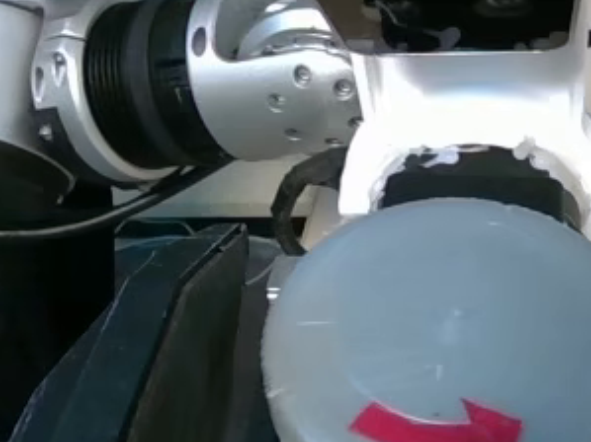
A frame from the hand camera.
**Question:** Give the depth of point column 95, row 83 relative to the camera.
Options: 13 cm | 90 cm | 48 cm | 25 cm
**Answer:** 25 cm

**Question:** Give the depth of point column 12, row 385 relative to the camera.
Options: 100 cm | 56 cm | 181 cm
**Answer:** 100 cm

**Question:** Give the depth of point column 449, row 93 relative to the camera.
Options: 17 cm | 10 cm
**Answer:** 17 cm

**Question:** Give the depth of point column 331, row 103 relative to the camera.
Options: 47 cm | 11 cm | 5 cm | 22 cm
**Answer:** 22 cm

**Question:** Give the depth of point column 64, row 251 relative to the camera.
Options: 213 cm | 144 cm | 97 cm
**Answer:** 97 cm

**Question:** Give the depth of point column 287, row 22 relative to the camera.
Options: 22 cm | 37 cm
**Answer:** 22 cm

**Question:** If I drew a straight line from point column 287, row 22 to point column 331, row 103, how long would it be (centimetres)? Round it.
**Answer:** 3 cm.

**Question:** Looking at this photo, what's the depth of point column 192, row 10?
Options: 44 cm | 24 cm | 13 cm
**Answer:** 24 cm

